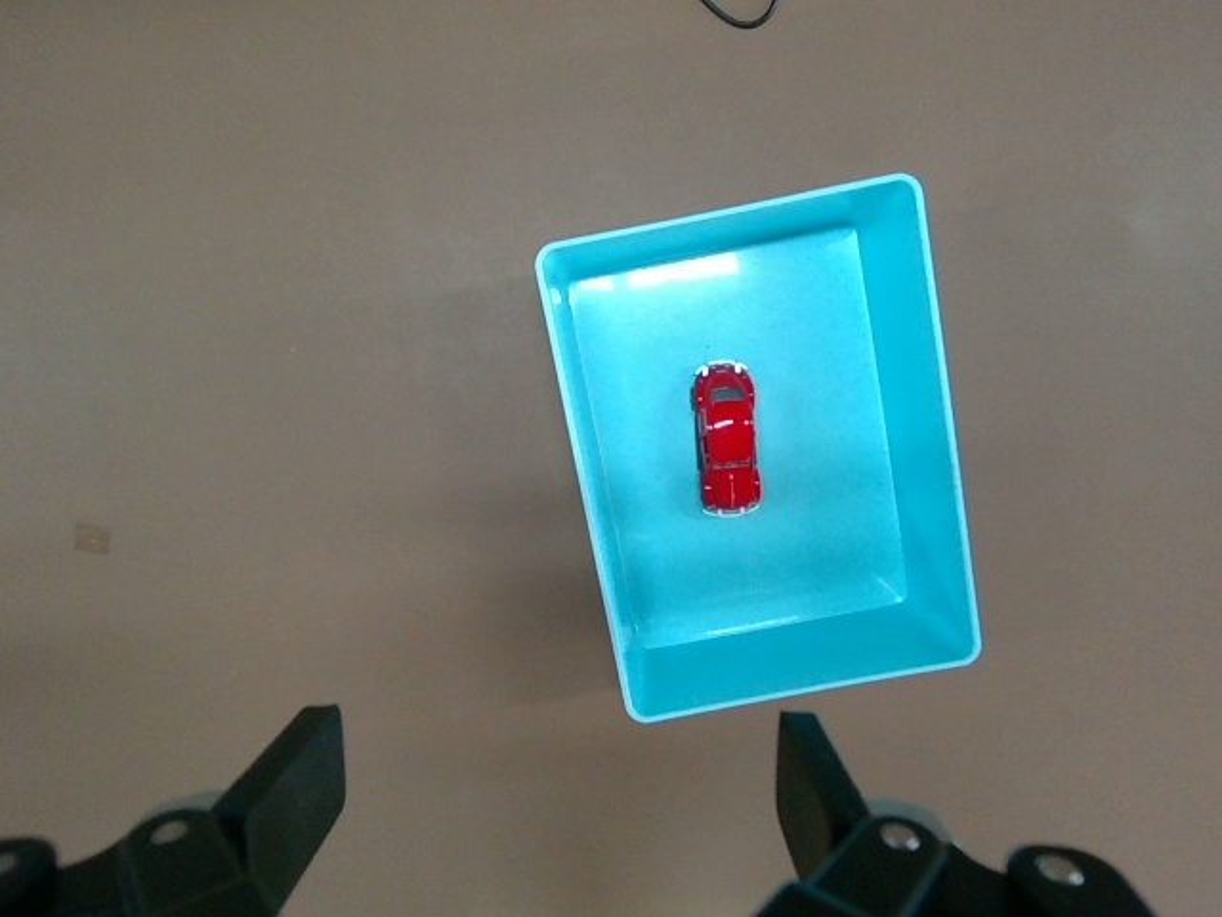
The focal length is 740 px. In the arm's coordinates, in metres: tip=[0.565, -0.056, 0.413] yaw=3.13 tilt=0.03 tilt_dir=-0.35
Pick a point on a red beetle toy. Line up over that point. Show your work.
Red beetle toy: at (728, 438)
Going straight down, the gripper lands at: (610, 481)
Error right in the picture ≈ 0.086 m
Error up in the picture ≈ 0.035 m
Picture right, in the arm's axes = (cos(yaw), sin(yaw)) = (cos(3.13), sin(3.13)) = (-1.000, 0.012)
Picture up, in the arm's axes = (-sin(yaw), cos(yaw)) = (-0.012, -1.000)
Move = error right × picture right + error up × picture up = 0.086 × (-1.000, 0.012) + 0.035 × (-0.012, -1.000) = (-0.086, -0.034) m
New position = tip + move = (0.565, -0.056) + (-0.086, -0.034) = (0.479, -0.090) m
Distance to move = √((-0.086)² + (-0.034)²) = 0.092 m
Lined up before moving (within 0.02 m)? 0.092 ≥ 0.02, so no
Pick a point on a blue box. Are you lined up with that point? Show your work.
Blue box: at (930, 459)
Going straight down, the gripper lands at: (610, 481)
Error right in the picture ≈ 0.219 m
Error up in the picture ≈ 0.022 m
Picture right, in the arm's axes = (cos(yaw), sin(yaw)) = (cos(3.13), sin(3.13)) = (-1.000, 0.012)
Picture up, in the arm's axes = (-sin(yaw), cos(yaw)) = (-0.012, -1.000)
Move = error right × picture right + error up × picture up = 0.219 × (-1.000, 0.012) + 0.022 × (-0.012, -1.000) = (-0.219, -0.019) m
New position = tip + move = (0.565, -0.056) + (-0.219, -0.019) = (0.346, -0.075) m
Distance to move = √((-0.219)² + (-0.019)²) = 0.220 m
Lined up (within 0.02 m)? 0.220 ≥ 0.02, so no
